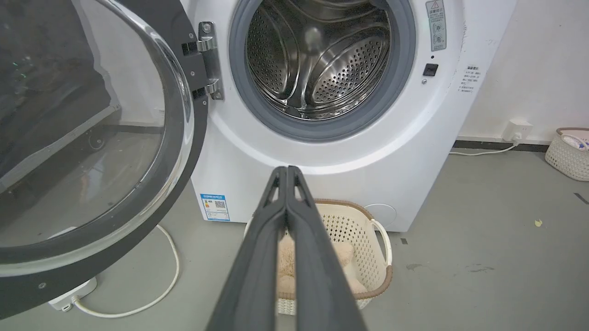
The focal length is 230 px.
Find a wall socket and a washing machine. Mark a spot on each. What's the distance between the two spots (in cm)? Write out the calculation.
Wall socket: at (518, 127), depth ≈ 101.1 cm
Washing machine: at (233, 88), depth ≈ 46.1 cm
Difference in the image plane ≈ 117.5 cm
Depth difference = 101.1 - 46.1 = 55.0 cm
Distance = √(difference in the image plane² + depth difference²) = √(117.5² + 55.0²) = 129.7 cm
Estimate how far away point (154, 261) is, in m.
0.605
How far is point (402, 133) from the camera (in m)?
0.488
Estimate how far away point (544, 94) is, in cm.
93.8
